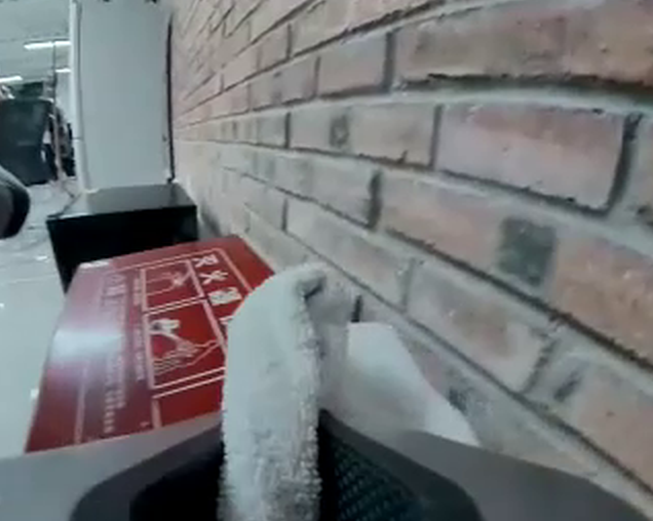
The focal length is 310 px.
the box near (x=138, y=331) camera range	0.19 metres
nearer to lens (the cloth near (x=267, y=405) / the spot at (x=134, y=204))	the cloth near (x=267, y=405)
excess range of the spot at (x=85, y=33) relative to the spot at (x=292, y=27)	0.87 metres
